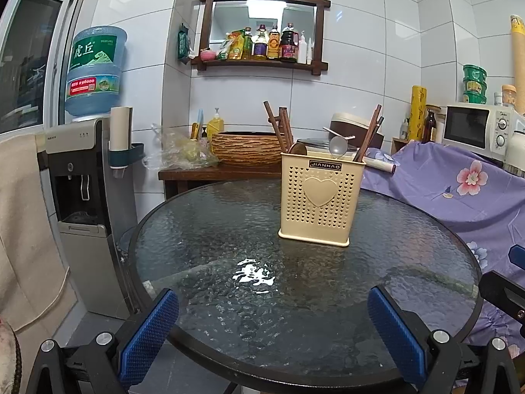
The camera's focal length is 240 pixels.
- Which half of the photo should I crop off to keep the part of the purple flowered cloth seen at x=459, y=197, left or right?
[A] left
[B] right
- [A]
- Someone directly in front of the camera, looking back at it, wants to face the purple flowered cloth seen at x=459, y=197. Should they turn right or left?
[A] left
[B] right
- [A]
